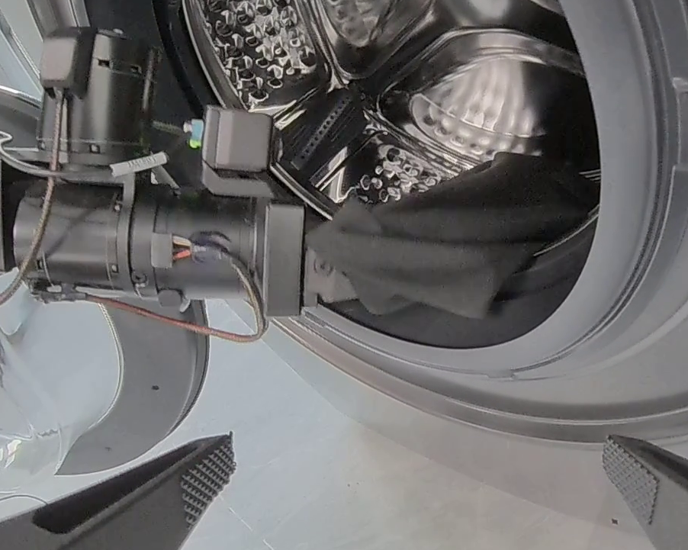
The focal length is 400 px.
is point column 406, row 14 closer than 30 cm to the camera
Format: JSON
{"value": false}
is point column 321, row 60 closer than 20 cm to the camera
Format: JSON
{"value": false}
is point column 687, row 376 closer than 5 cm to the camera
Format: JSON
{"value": false}
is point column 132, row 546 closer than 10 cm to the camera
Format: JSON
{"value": true}
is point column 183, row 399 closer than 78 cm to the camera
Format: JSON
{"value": true}
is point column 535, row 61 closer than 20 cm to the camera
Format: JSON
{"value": false}
